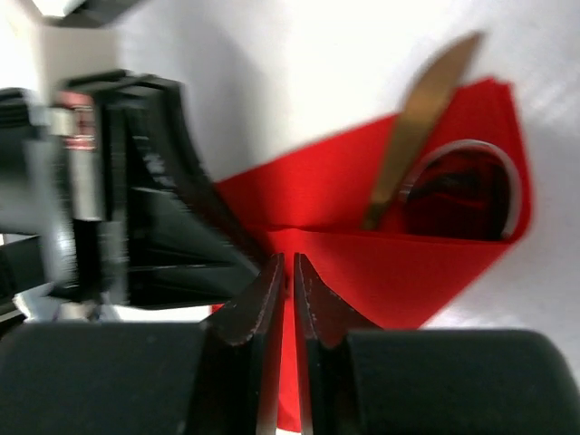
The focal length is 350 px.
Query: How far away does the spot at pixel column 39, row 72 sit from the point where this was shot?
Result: 10.9 centimetres
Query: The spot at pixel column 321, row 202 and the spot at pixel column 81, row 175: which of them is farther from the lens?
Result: the spot at pixel column 321, row 202
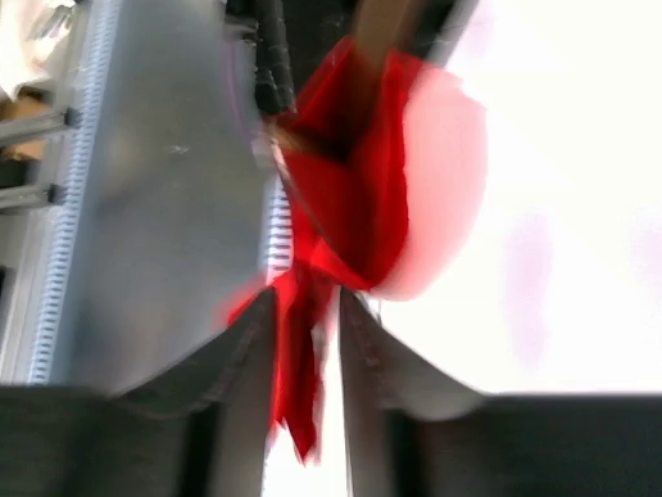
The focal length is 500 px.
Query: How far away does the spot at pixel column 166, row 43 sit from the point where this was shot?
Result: 70.2 centimetres
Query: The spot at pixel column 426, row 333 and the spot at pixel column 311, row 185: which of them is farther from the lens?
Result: the spot at pixel column 426, row 333
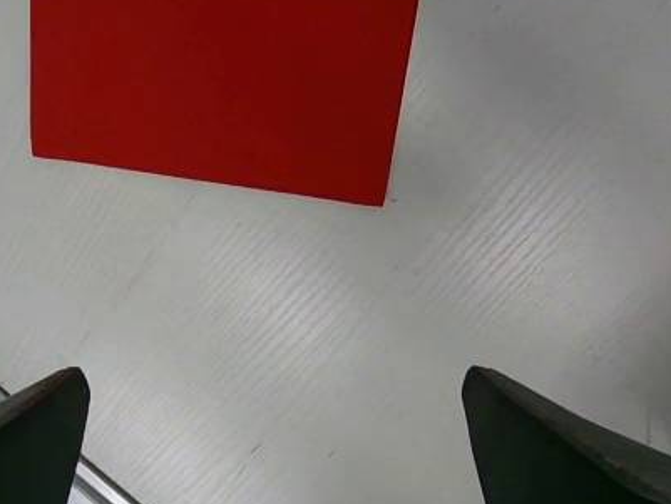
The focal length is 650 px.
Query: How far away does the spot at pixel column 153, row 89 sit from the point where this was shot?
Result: 34.8 centimetres
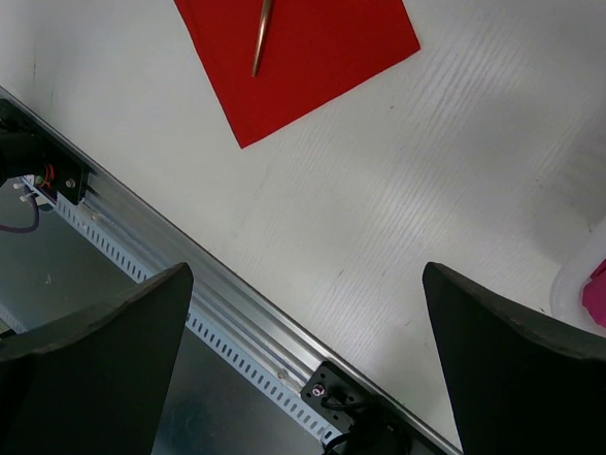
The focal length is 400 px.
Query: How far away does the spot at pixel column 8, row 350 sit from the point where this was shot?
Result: 6.8 centimetres
